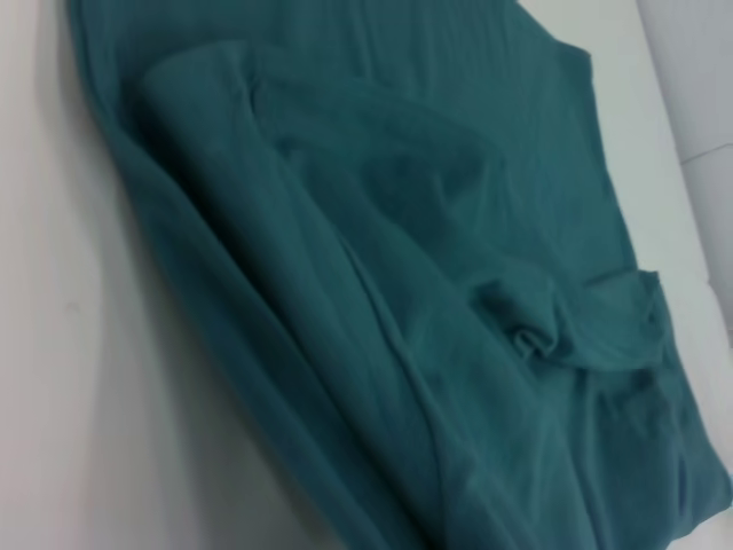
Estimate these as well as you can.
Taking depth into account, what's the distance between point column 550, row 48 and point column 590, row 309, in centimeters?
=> 25.3
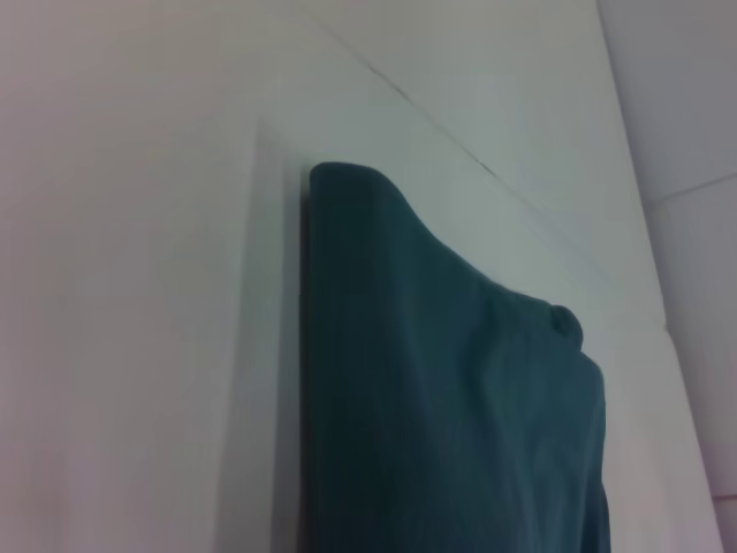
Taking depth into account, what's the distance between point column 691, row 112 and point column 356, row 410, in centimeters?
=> 83.8
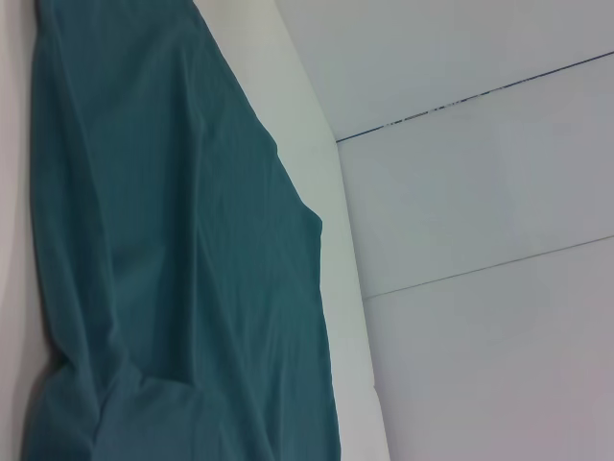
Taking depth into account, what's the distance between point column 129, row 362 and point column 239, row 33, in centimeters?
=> 54.1
